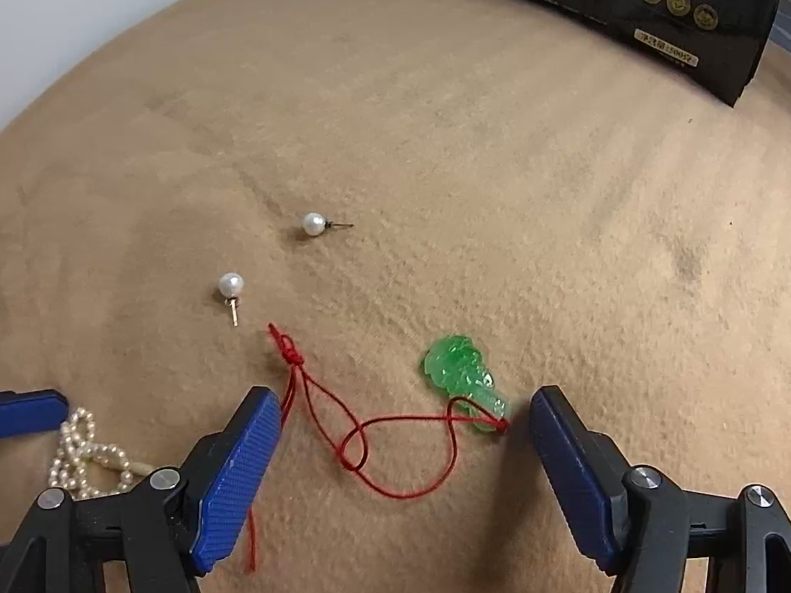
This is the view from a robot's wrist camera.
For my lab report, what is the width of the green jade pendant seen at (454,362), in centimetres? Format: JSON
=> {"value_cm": 1.4}
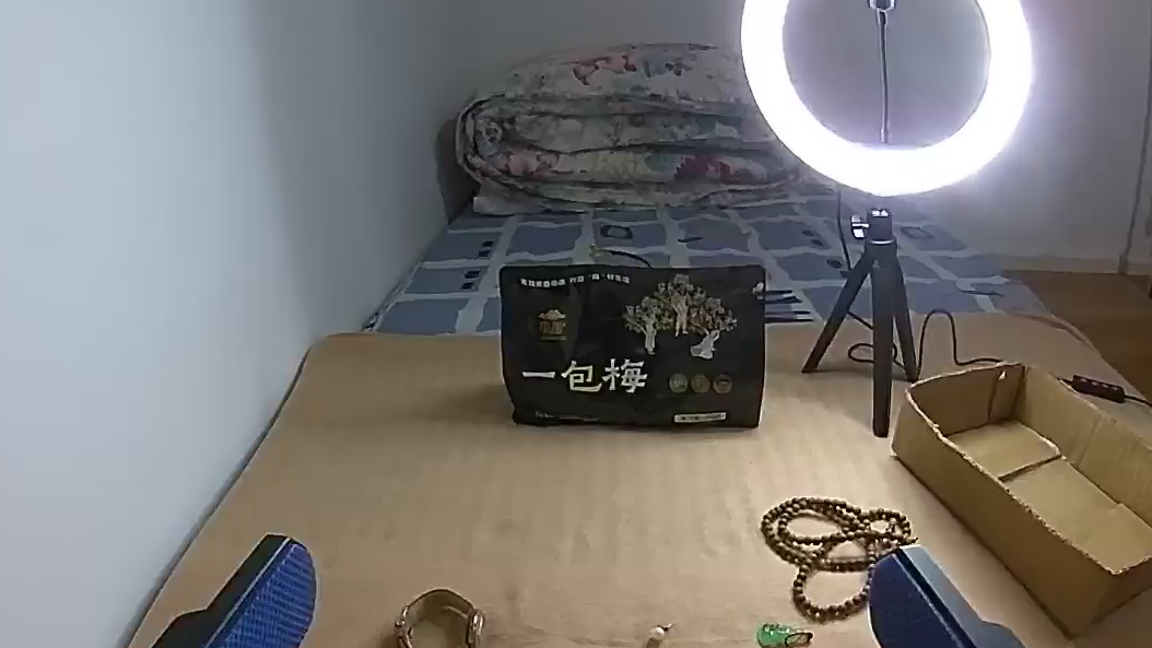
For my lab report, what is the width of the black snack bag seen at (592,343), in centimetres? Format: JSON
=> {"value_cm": 14.4}
